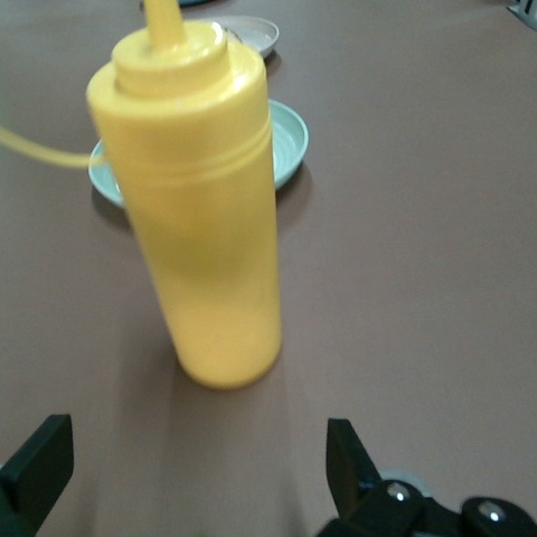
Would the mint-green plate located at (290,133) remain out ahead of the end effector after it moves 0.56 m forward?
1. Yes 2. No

2. No

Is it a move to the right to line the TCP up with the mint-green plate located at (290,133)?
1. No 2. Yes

2. Yes

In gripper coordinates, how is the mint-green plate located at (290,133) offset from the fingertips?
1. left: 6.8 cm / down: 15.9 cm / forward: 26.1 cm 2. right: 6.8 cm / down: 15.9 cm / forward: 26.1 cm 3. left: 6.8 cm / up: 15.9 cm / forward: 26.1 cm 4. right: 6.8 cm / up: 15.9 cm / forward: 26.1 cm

4. right: 6.8 cm / up: 15.9 cm / forward: 26.1 cm

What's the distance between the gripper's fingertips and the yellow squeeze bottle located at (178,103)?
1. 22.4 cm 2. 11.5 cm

2. 11.5 cm

